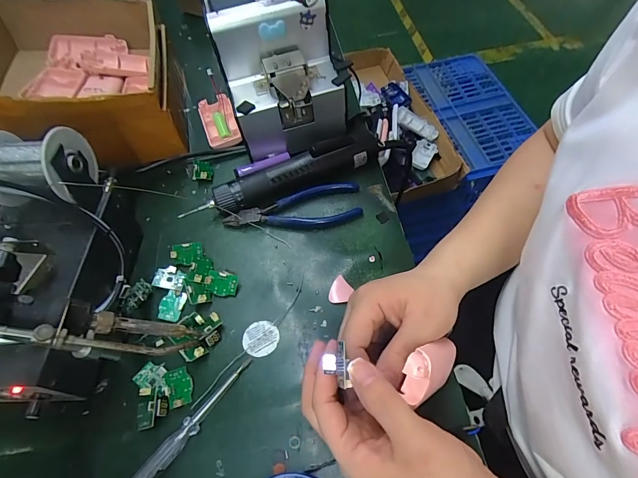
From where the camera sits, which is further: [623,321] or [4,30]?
[4,30]

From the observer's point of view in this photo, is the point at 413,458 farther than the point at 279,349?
No

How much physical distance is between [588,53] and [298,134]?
1.860m

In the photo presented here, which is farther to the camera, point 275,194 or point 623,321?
point 275,194

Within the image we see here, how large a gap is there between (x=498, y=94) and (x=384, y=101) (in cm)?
34.0

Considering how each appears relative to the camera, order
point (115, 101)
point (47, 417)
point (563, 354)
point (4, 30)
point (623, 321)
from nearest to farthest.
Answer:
1. point (623, 321)
2. point (563, 354)
3. point (47, 417)
4. point (115, 101)
5. point (4, 30)

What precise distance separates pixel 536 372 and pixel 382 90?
0.833 meters

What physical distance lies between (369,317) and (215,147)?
30.7 centimetres

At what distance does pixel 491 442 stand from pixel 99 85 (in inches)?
22.30

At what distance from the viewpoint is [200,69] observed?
54.9 cm

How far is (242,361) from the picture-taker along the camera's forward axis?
0.319 m

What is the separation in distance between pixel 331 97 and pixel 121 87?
0.909 feet

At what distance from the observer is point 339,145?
0.405 meters

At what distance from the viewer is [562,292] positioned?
22.6 cm

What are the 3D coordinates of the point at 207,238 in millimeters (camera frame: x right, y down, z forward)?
(-125, 0, 397)

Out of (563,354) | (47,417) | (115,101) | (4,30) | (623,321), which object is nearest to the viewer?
(623,321)

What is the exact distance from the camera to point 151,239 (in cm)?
39.8

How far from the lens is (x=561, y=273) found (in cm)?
22.6

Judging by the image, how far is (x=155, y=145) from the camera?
1.420 ft

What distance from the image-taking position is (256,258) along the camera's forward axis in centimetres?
37.9

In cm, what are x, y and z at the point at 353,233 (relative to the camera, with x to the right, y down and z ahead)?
(3.8, -0.6, 38.8)

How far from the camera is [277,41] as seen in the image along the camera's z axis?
37.9 cm

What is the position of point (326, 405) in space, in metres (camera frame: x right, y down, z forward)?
(0.005, 0.116, 0.248)
